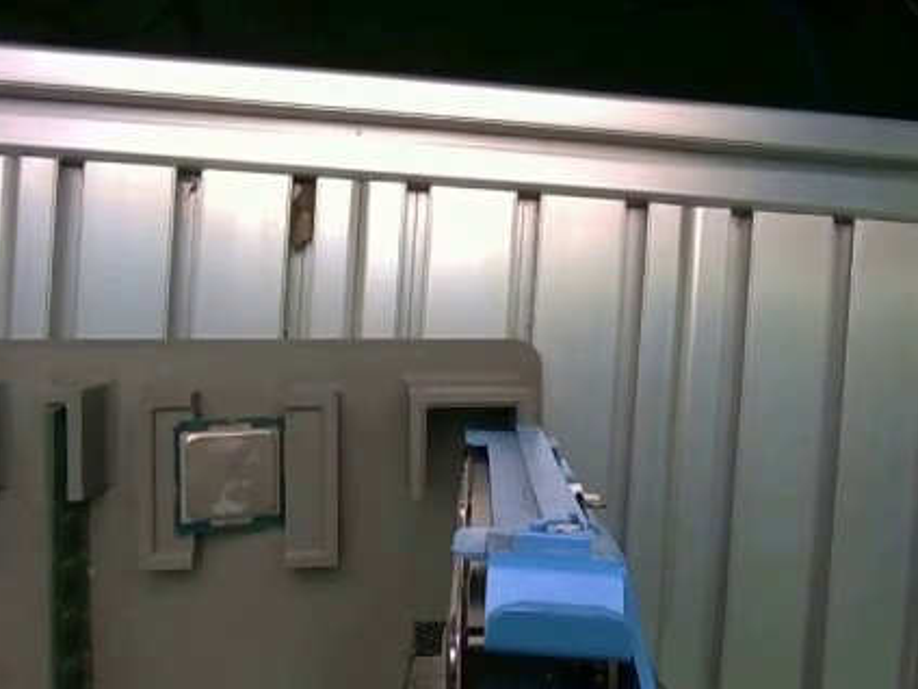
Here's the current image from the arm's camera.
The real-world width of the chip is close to 3.4 cm.
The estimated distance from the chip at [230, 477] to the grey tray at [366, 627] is 7.0 cm.
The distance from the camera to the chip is 28.3 cm.
